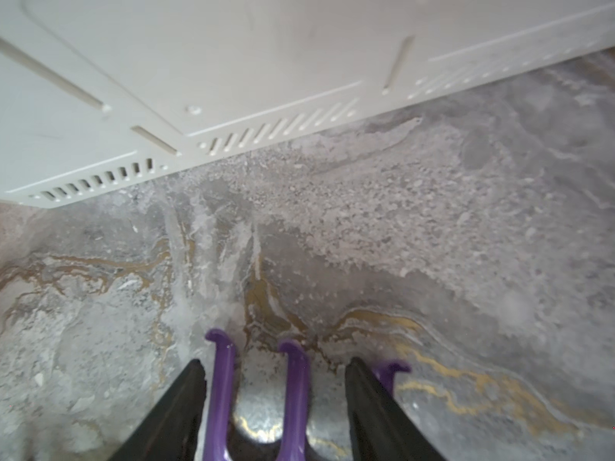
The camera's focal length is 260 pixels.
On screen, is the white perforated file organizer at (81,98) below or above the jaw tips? above
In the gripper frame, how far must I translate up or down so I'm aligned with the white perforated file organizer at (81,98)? 3.4 in up
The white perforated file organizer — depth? 2.4 in
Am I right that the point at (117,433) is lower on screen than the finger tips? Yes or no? yes
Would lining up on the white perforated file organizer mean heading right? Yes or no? no
